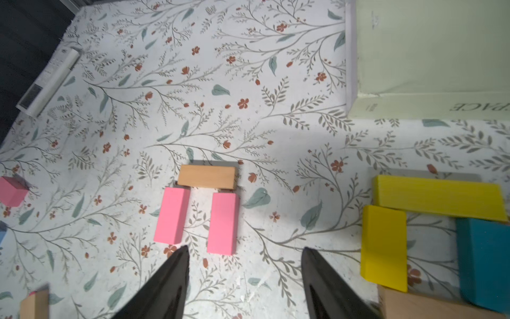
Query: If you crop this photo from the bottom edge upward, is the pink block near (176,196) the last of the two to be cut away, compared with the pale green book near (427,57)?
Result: no
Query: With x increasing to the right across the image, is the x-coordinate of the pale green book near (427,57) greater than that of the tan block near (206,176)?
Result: yes
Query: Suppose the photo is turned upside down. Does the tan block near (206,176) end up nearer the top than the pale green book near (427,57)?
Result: yes
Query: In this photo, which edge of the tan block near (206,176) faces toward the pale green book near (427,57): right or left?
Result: right
